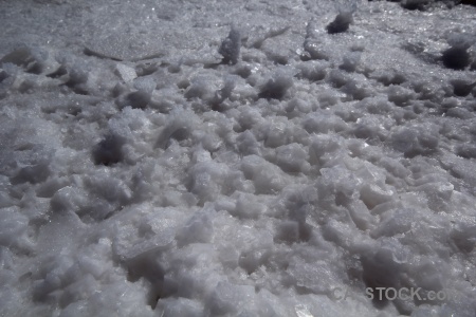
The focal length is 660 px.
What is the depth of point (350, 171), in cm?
79.5
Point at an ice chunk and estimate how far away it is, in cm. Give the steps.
Location: (231, 47)
Edges: (227, 63), (235, 28)
Size in pixels = sqrt((235 - 227)^2 + (63 - 28)^2) = 36 px
True size: about 5.5 cm
Depth = focal length * true size / size in pixels = 660 * 5.5 / 36 = 100.8 cm
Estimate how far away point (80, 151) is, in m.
0.843
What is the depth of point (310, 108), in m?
0.894
